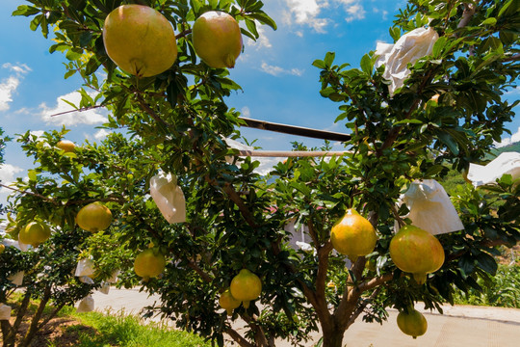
what is distance of the white paper fruit bag @ (431, 207) to the camera
I need it in inches. Roughly is fine. Write numbers in words.

thirty inches

How do the yellow pomegranate @ (140, 40) and the protective bag on fruit @ (404, 55) compare, which is closer to the camera?

the yellow pomegranate

Estimate the distance that separates the white paper fruit bag @ (431, 207) and the protective bag on fruit @ (404, 55). I need it in inches. Roughly is fine. Write numbers in words.

fourteen inches

Please check if the yellow pomegranate @ (140, 40)'s width goes beyond 6 inches.

nope

